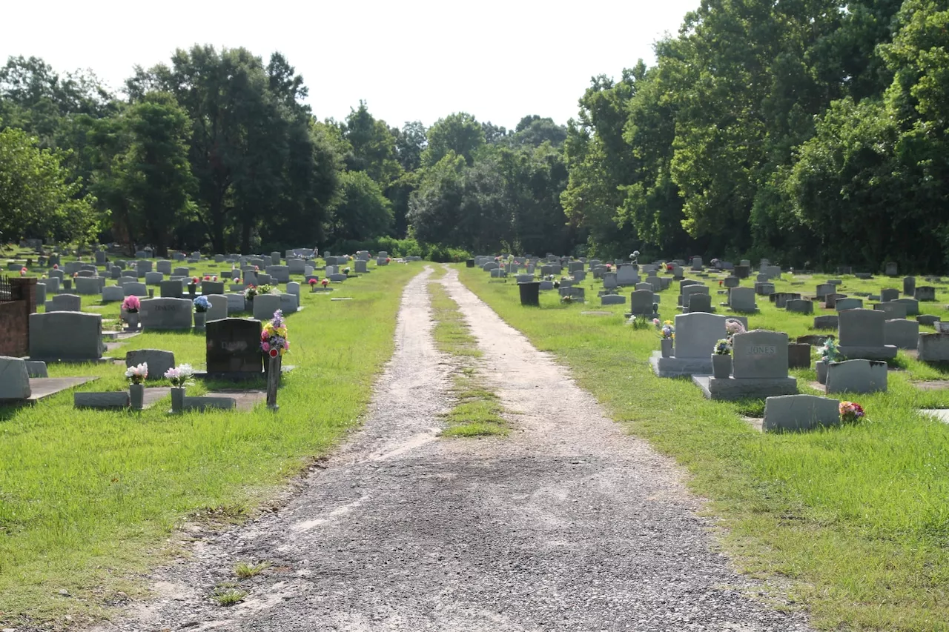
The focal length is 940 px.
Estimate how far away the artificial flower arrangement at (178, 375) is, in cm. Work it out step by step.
Endpoints: (164, 375), (193, 375)
True size ≈ 37.3 cm
Size in pixels = 193 − 164 = 29 px
Depth = focal length × true size ÷ size in pixels = 940 × 37.3 ÷ 29 = 1209.0 cm
